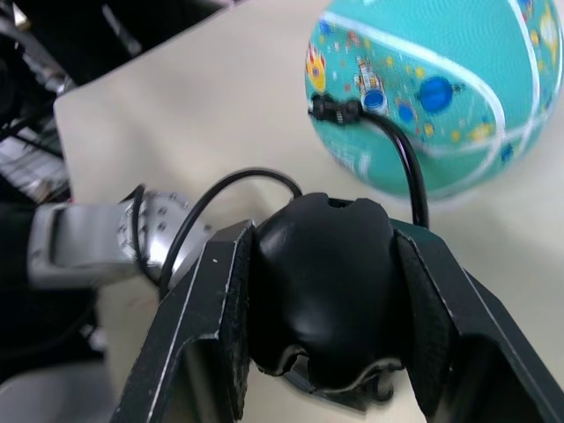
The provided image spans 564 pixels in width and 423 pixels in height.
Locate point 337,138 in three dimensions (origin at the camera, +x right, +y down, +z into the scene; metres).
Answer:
(0.038, -0.051, 0.247)

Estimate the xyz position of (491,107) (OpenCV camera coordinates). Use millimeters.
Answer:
(118, -59, 194)

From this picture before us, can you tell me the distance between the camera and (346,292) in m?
0.072

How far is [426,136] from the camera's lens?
0.686 ft

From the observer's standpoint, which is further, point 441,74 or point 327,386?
point 441,74

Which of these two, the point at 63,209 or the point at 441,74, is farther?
the point at 63,209

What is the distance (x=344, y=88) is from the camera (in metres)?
0.226

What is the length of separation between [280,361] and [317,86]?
0.213 metres

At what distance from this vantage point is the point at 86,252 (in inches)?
9.58

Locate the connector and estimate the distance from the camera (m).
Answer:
(335,110), 0.223 m

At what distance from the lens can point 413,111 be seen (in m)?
0.204

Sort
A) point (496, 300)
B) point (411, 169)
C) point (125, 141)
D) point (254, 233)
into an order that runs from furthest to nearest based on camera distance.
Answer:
point (125, 141), point (411, 169), point (254, 233), point (496, 300)

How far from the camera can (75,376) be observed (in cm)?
38.6

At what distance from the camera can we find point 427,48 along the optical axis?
0.190 m

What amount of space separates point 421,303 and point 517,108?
18.6 centimetres

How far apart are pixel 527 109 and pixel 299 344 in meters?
0.211

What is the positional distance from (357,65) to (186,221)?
145 mm

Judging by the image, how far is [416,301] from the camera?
71 mm

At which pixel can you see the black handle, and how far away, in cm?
[322,283], 7.3 cm
